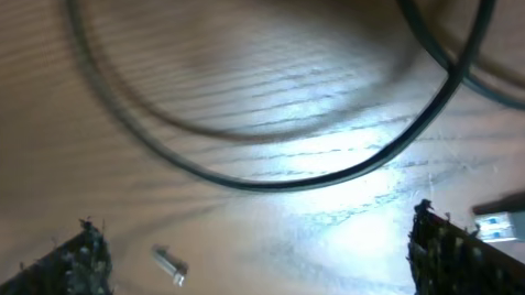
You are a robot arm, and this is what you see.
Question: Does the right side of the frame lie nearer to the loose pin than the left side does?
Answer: No

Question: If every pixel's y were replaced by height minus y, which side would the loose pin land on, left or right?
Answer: Left

